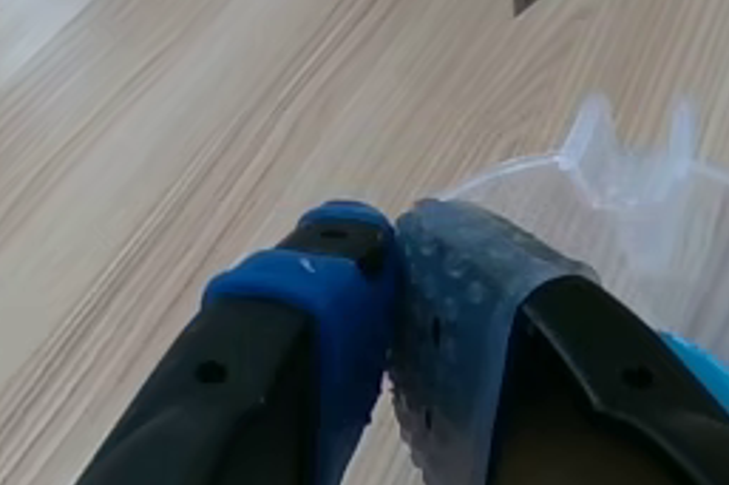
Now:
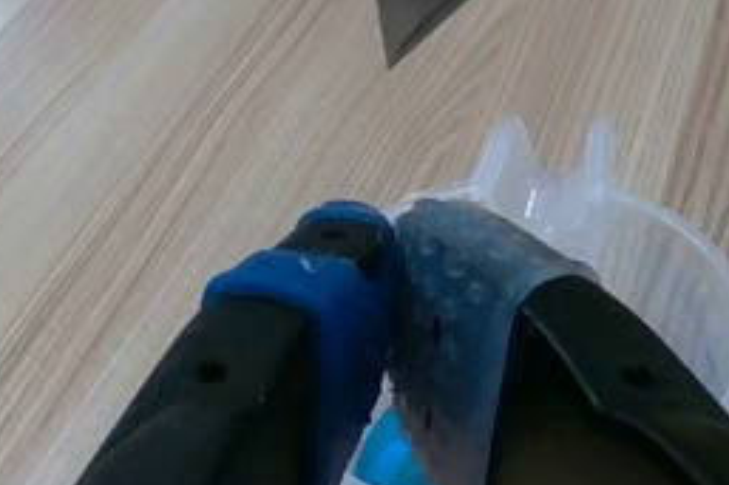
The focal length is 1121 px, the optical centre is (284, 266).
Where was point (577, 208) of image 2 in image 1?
[659, 183]
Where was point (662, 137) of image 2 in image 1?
out of view
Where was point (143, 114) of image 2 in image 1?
[220, 94]
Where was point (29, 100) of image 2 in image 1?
[109, 77]
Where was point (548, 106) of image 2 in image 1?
[620, 100]
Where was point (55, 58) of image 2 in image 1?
[134, 38]
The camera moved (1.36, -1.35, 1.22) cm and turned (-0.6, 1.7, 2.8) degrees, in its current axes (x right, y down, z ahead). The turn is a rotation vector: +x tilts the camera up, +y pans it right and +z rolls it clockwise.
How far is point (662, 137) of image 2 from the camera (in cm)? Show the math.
Match in image 1: out of view, so can't triangulate
Estimated depth ≈ 38.1 cm
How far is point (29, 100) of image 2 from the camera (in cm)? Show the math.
Match in image 1: (109, 77)
Lens distortion: small
Without the rotation = (109, 77) rotated by (0.6, -1.7, -2.8) degrees = (65, 74)
Parallax in x = 65 - 29 = 36 px
Pixels from centre = 65 - 284 = -219 px
Depth = (focal length * move right - pixels from centre * move ahead) / parallax = (1121 * 1.36 - (-219) * 1.22) / 36 = (1524.56 - (-267.18)) / 36 = 1791.74 / 36 = 49.8 cm
